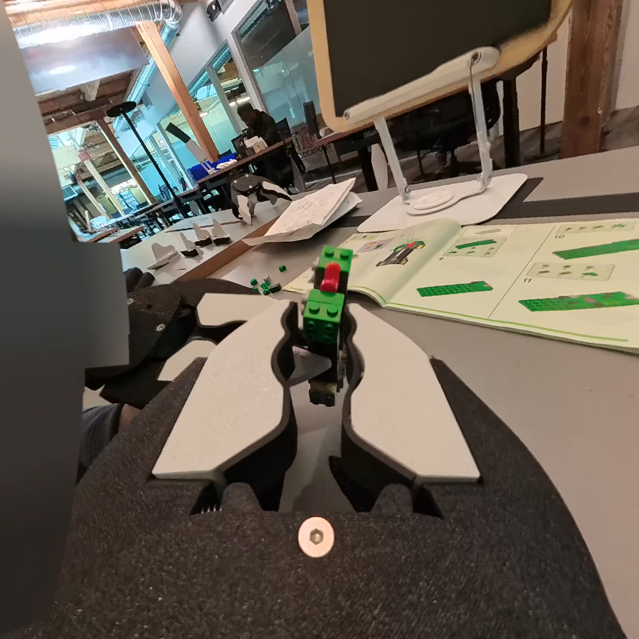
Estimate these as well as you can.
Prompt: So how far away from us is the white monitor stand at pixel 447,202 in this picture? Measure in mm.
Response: 470 mm

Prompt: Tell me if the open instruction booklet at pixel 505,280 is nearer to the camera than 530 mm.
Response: yes

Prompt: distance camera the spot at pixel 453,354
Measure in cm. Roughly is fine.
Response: 23 cm

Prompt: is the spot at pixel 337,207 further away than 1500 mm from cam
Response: no

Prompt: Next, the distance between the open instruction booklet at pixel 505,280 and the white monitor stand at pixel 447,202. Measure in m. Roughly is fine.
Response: 0.24 m

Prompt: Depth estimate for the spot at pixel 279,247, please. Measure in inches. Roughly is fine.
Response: 25 in

